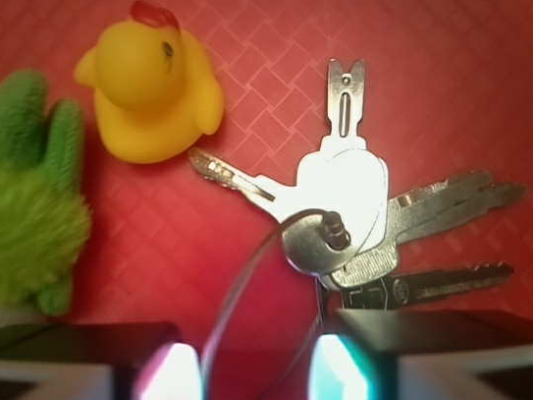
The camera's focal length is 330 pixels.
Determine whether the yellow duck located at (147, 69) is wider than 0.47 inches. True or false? True
